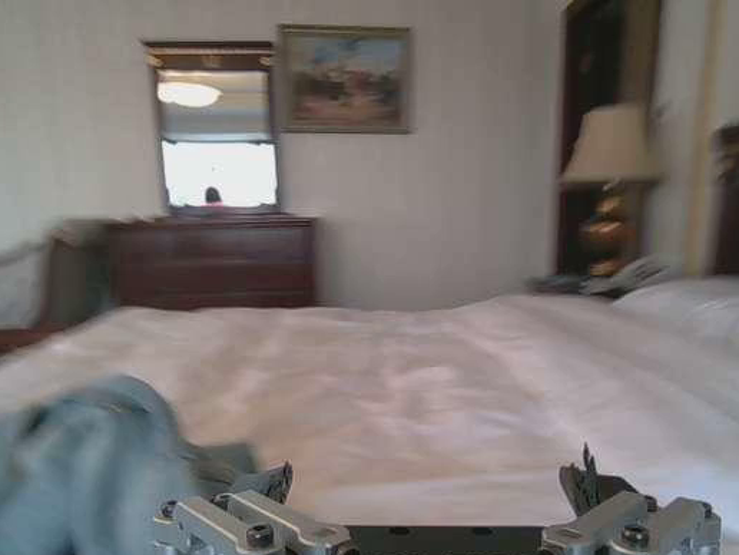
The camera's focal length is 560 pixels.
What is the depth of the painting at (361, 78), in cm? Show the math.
Physical size ≈ 77.6 cm
Edge pixels: (281, 77), (409, 80)
Apparent size = √((409 − 281)² + (80 − 77)²) = 128 px
Distance from the camera = focal length × physical size ÷ apparent size = 560 × 77.6 ÷ 128 = 339.5 cm
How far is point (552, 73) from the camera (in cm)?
353.3
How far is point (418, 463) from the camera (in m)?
0.72
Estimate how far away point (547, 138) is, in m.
3.62
